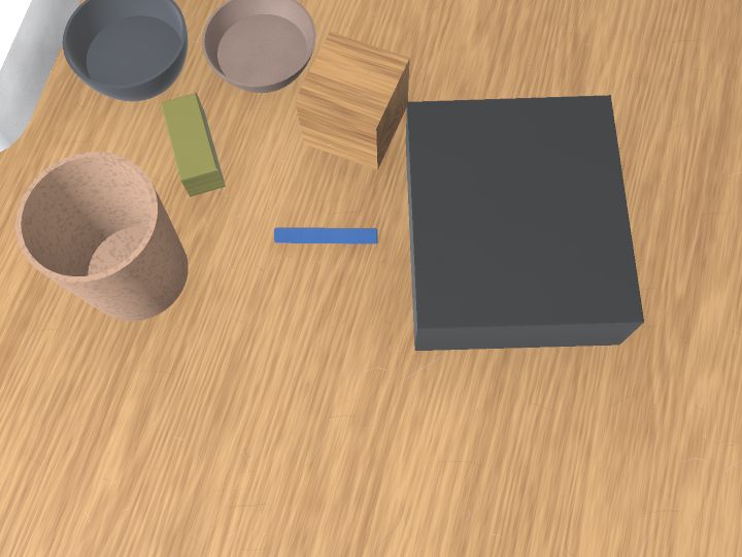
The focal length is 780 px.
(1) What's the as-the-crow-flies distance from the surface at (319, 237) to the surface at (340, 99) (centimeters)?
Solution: 7
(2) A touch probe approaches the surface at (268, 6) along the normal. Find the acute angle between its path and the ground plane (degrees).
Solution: 23
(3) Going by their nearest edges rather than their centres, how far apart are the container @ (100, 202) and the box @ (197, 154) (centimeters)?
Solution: 2
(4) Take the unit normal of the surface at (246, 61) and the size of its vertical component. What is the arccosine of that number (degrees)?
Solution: 0
